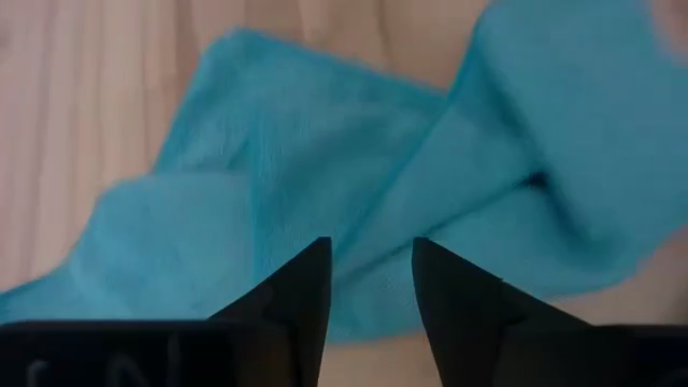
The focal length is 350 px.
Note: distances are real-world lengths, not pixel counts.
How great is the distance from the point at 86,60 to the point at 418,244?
0.977 feet

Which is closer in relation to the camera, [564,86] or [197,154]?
[564,86]

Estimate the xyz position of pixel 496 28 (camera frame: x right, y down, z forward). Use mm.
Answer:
(72, -81, 166)

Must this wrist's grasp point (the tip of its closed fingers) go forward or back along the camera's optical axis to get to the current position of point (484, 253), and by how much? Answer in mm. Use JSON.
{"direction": "forward", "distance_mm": 39}

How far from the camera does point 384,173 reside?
17.3 cm

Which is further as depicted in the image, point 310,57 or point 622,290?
point 310,57

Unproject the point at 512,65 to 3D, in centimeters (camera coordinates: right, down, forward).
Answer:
(7.5, -6.0, 15.8)

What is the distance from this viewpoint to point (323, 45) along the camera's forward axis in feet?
0.688

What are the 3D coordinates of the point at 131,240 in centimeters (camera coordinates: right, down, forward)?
(-12.9, 2.6, 20.6)

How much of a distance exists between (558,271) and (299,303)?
0.397 feet

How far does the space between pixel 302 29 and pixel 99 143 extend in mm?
160

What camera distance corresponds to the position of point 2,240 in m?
0.240

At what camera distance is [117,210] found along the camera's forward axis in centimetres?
21.4

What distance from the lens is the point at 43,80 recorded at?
27.1 cm

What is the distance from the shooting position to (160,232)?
0.202m

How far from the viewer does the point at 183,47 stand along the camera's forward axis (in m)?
0.239

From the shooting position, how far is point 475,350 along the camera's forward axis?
67 mm

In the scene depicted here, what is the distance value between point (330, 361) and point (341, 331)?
0.016 meters

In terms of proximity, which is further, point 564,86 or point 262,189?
point 262,189

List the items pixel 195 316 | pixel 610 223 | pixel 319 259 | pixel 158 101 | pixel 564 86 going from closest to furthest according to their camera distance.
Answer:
pixel 319 259 < pixel 610 223 < pixel 564 86 < pixel 195 316 < pixel 158 101

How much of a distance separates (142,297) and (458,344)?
0.619 ft

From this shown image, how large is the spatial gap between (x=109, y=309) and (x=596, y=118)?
26.8 centimetres

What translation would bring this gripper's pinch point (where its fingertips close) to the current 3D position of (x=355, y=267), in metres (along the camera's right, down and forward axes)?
(-0.006, 0.014, 0.053)

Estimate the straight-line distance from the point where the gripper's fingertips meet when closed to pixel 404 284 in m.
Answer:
0.054

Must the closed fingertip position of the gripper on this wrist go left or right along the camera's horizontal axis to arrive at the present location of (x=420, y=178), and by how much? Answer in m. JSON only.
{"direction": "right", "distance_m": 0.024}

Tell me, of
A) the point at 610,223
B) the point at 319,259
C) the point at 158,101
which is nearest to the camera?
the point at 319,259

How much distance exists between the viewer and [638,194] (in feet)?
0.433
